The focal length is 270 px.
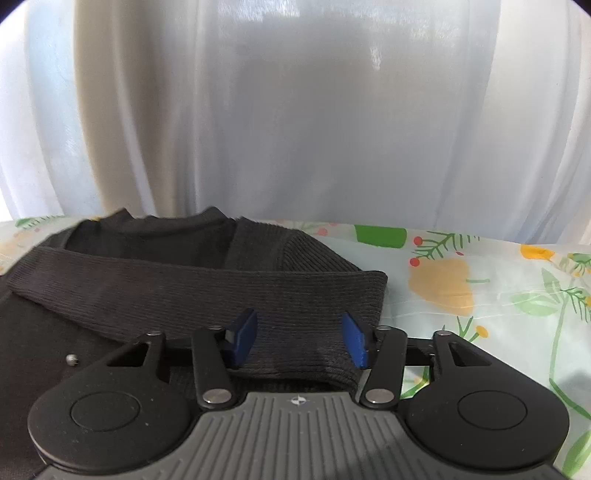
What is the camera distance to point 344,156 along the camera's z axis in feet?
1.056

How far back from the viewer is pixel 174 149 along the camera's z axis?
0.308 metres

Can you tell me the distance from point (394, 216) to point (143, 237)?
1.048 feet

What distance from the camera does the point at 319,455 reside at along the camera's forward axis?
0.040 meters

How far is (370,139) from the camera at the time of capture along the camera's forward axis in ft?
0.998

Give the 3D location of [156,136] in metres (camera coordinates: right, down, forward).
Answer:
(-0.181, -0.143, 0.295)

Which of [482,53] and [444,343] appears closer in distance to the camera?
[444,343]

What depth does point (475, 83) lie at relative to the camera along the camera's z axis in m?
0.232

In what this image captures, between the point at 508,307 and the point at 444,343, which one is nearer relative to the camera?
the point at 444,343

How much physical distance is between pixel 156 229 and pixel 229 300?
134 millimetres

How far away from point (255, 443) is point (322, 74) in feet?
1.033

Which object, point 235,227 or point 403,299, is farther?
point 235,227

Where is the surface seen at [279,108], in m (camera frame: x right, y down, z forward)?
(-0.023, -0.160, 0.285)

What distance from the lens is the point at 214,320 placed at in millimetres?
193

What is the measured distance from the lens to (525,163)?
274mm

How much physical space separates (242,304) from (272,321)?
29mm

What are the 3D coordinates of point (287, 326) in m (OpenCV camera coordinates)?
(-0.008, 0.055, 0.190)

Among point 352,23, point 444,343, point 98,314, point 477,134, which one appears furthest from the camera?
point 477,134

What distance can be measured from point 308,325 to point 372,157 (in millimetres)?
226

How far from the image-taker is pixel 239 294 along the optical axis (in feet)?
0.702

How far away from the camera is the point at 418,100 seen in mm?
264

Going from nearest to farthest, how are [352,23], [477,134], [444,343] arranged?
[444,343] < [352,23] < [477,134]

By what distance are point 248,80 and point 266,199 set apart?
0.158 metres
